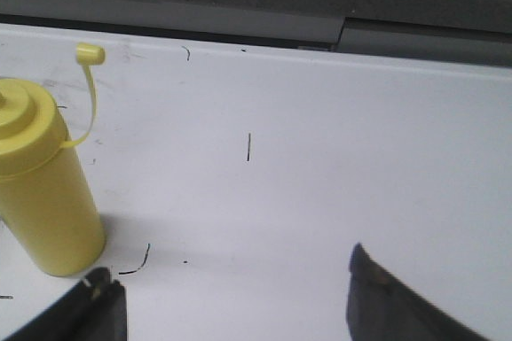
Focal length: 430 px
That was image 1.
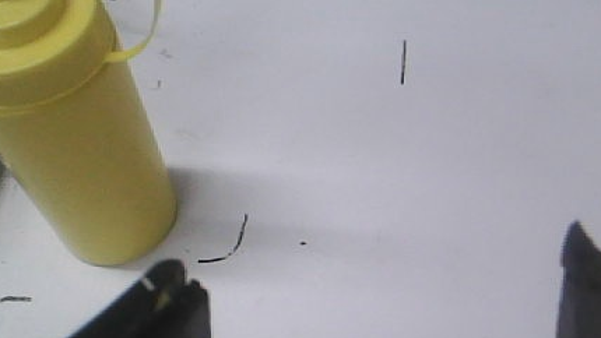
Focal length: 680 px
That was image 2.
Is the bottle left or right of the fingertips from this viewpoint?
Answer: left
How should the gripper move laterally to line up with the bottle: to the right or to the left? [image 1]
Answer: left
